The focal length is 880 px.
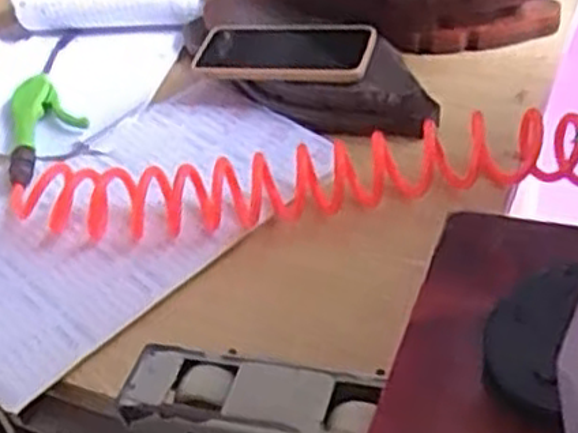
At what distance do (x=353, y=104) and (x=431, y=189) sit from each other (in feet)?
0.350

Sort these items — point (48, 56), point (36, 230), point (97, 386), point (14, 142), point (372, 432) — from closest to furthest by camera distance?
point (372, 432) < point (97, 386) < point (36, 230) < point (14, 142) < point (48, 56)

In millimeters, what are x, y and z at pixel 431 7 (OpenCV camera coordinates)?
(132, -195, 833)

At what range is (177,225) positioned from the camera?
70.6 centimetres

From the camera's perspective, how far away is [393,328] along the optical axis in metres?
0.644

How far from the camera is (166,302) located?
2.189ft

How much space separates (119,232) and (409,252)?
235 millimetres

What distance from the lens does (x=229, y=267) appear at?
686 millimetres

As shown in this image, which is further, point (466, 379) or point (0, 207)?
point (0, 207)

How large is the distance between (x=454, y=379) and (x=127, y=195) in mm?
354

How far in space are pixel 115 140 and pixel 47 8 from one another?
9.29 inches

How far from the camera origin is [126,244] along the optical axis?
2.312 feet

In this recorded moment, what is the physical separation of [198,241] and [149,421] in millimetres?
203

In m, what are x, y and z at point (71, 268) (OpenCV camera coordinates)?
(-0.175, 0.042, 0.697)

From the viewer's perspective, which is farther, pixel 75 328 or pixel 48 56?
pixel 48 56

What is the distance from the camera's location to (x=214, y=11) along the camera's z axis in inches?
35.36

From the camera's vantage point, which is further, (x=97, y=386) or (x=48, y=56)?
(x=48, y=56)

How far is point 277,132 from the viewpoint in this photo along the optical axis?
797 millimetres

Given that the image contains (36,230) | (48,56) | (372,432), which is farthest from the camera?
(48,56)

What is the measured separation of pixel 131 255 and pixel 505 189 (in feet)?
1.005

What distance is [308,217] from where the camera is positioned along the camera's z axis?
0.722 meters

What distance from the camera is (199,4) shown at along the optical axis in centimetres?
97.7

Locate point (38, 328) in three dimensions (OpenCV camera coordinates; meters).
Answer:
(-0.190, 0.086, 0.655)
